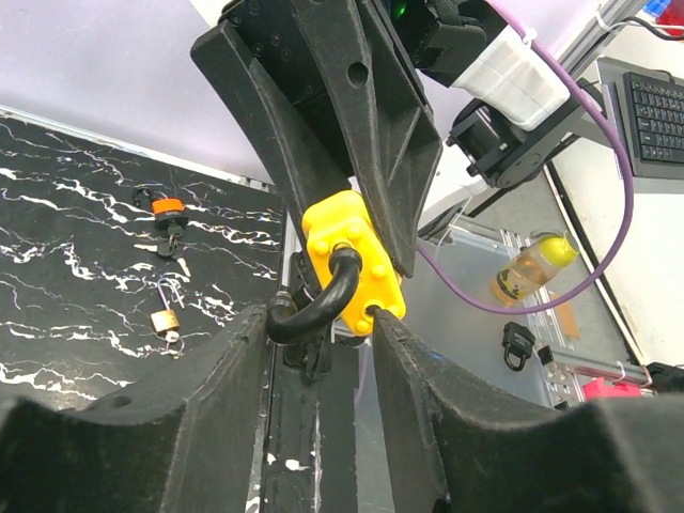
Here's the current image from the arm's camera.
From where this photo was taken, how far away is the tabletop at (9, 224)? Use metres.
0.581
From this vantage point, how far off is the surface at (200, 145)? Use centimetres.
79.5
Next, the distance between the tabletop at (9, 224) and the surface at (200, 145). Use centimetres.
32.2
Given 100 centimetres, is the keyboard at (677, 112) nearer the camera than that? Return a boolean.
True
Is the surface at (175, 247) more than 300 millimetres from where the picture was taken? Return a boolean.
True
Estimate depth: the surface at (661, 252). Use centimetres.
232.6
